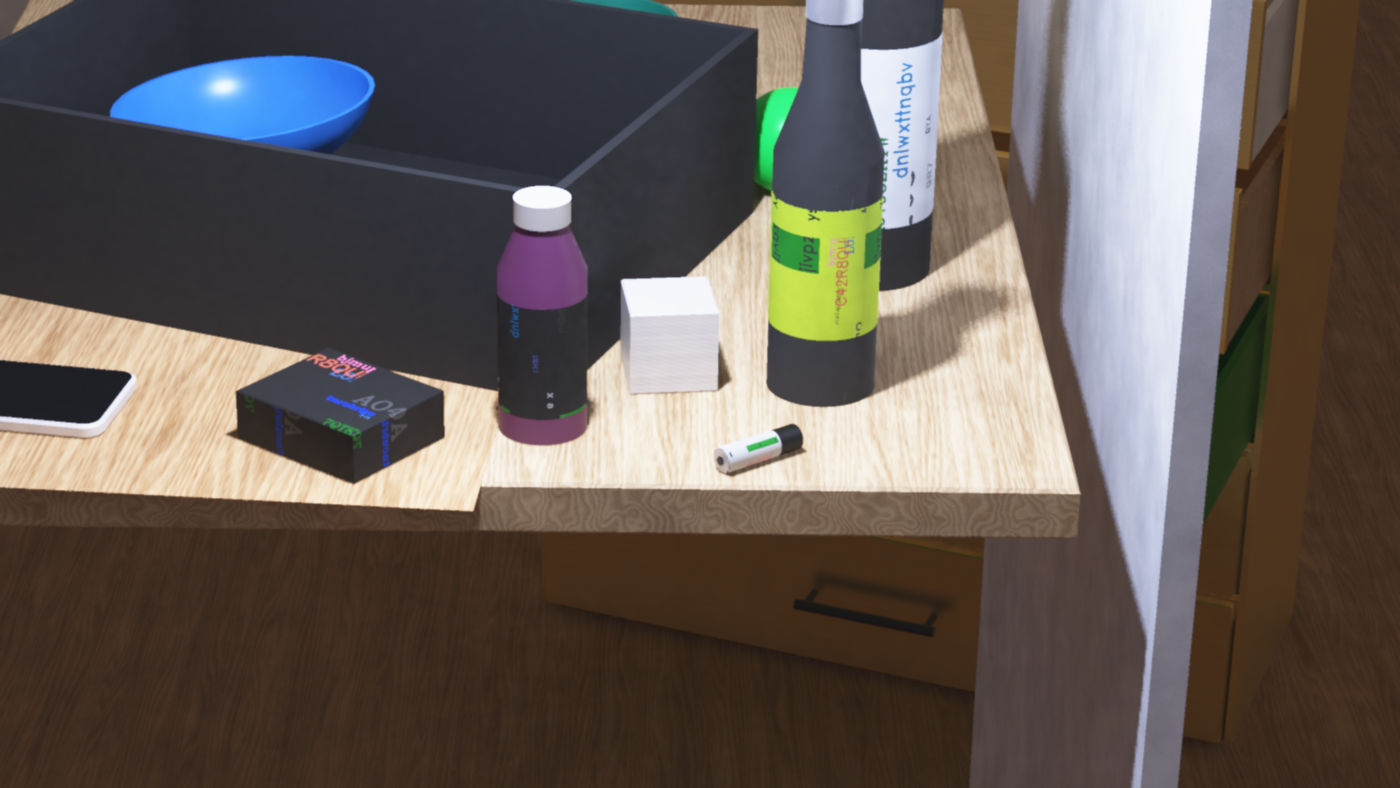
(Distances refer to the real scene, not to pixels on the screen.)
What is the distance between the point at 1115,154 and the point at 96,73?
2.081ft

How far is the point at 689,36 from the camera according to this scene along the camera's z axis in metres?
2.00

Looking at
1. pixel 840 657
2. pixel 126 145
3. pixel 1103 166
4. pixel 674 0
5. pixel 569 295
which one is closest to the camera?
pixel 569 295

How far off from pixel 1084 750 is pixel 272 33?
0.69 metres

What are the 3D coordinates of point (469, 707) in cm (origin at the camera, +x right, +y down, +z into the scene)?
(-22.9, 31.1, 326.4)

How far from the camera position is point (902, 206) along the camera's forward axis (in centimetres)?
191.7

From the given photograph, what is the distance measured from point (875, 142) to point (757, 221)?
0.956ft

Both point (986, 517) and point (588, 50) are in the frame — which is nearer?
point (986, 517)

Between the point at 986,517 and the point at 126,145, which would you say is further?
the point at 126,145

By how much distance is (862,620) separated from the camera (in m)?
3.27

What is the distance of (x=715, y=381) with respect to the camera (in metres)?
1.80

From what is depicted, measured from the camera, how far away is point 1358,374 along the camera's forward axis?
4.01 meters

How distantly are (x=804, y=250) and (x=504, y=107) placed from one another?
379mm

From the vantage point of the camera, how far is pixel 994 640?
2.53 metres

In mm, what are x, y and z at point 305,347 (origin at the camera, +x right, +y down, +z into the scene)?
(-221, -26, 1839)

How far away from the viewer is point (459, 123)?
209.0cm

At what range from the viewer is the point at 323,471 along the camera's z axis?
1.71 metres
